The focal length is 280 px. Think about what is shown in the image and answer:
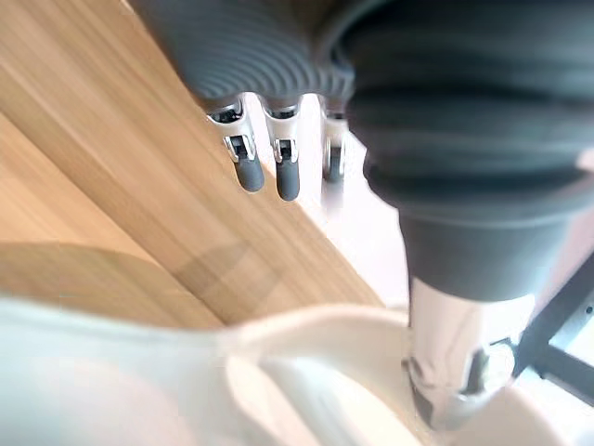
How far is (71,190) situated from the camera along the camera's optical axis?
9.9 centimetres

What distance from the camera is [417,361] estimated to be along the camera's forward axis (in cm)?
7.3

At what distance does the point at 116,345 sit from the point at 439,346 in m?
0.11

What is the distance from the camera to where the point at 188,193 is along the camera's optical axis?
113 mm

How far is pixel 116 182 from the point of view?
0.10 meters

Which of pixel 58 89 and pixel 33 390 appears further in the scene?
pixel 58 89

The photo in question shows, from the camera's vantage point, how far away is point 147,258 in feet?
0.35

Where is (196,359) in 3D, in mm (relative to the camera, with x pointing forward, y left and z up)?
(112, 43, -51)

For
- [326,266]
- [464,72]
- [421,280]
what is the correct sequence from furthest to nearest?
[326,266], [421,280], [464,72]

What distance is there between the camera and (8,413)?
0.08 meters

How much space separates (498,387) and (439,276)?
0.127 feet

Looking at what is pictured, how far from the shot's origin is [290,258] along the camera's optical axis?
0.13m

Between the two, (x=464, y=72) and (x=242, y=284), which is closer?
(x=464, y=72)

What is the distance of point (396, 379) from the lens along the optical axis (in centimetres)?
13.3

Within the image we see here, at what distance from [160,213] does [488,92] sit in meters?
0.11

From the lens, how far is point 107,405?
95 mm

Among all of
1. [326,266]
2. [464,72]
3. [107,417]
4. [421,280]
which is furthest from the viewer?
[326,266]

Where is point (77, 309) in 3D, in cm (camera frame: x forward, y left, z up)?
(9.6, 7.8, -2.7)

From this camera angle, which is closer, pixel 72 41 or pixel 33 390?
pixel 33 390

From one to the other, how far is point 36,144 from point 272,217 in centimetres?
8.7

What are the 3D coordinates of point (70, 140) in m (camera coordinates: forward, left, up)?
(0.100, 0.083, 0.032)

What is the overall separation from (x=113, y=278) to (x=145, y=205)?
2.9 centimetres

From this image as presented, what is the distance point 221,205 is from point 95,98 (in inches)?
2.26
